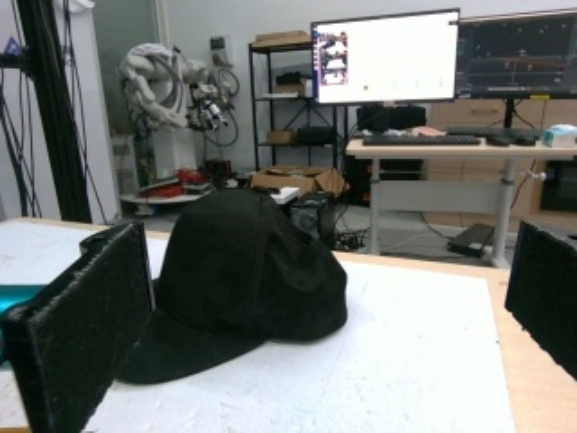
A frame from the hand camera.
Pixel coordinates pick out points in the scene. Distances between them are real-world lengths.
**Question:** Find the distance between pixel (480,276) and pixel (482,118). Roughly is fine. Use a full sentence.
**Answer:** distance from pixel (480,276) to pixel (482,118) is roughly 7 feet

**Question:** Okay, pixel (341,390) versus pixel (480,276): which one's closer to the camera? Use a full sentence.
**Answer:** For pixel (341,390) versus pixel (480,276), closer to the camera is pixel (341,390).

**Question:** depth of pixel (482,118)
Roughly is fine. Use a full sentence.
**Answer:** The image puts pixel (482,118) at a depth of 8 feet.

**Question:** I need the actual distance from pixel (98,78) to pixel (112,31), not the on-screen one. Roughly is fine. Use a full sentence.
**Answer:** The distance separating pixel (98,78) and pixel (112,31) is roughly 4 feet.

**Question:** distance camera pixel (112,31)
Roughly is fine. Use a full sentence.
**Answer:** The camera sees pixel (112,31) at a depth of 10 feet.

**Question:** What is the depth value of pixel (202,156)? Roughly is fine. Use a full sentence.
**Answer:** From where the picture was taken, pixel (202,156) is about 13 feet away.

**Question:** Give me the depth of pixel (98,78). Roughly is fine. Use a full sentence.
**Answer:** The distance between the lens and pixel (98,78) is 8 feet.

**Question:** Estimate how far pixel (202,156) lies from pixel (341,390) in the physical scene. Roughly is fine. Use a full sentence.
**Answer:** The distance from pixel (341,390) to pixel (202,156) is 12 feet.

